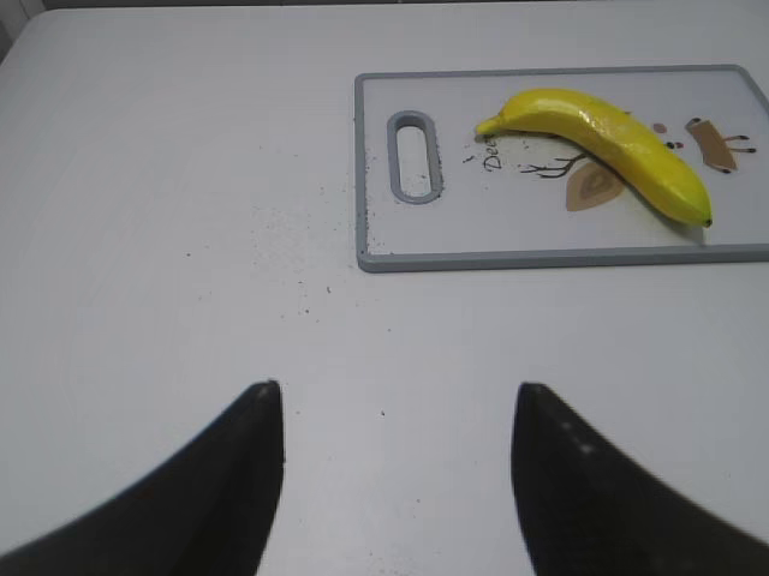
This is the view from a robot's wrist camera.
Q: How far across, left or right, is the cutting board at 511,201 from the jaws?
A: left 0.089 m
B: right 0.089 m
A: B
Q: How far past the fingertips, in the pointing direction, is the cutting board at 511,201?
A: 0.334 m
B: 0.719 m
A: A
